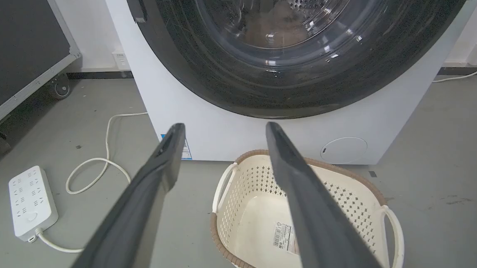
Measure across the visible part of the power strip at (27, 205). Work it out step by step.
Actual size ≈ 11.7 cm
Edges: (11, 210), (52, 198)
Size in the image = √((52 - 11)² + (210 - 198)²) = 43 px
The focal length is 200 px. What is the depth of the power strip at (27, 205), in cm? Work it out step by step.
Distance from the camera = focal length × actual size / size in the image = 200 × 11.7 / 43 = 54.4 cm
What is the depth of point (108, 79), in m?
1.140
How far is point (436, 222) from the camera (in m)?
0.467
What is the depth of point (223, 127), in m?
0.519
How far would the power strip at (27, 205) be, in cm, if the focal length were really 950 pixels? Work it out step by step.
Distance from the camera = focal length × actual size / size in the image = 950 × 11.7 / 43 = 258.5 cm
